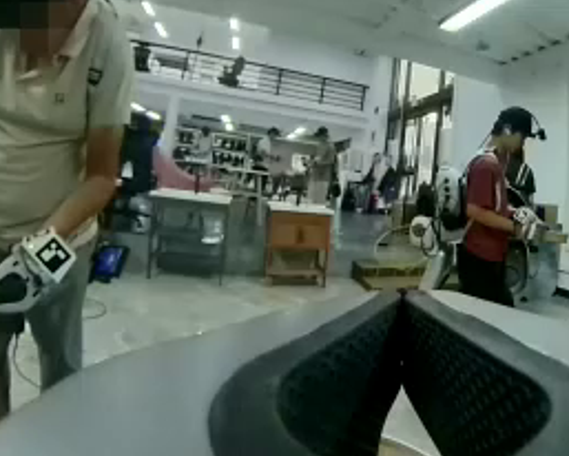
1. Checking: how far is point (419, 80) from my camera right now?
around 457.2 cm
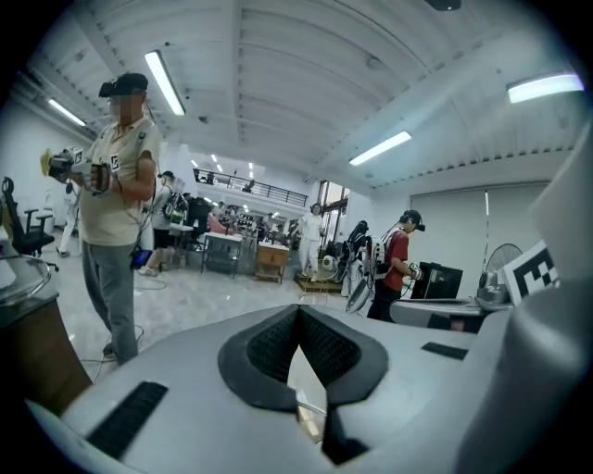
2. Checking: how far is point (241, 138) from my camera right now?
around 230.8 cm
